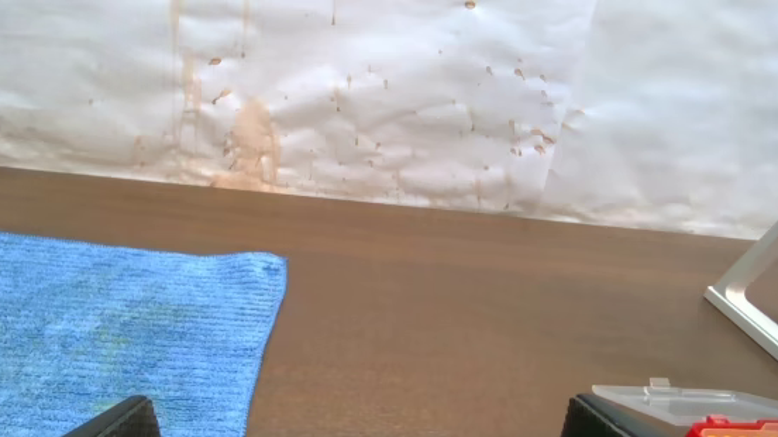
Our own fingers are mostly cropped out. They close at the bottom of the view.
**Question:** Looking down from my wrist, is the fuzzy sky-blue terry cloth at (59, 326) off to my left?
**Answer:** yes

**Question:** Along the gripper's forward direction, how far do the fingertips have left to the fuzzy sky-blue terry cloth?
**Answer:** ~0.202 m

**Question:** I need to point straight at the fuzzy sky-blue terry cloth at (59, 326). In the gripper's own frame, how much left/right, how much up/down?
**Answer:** left 0.237 m and down 0.130 m

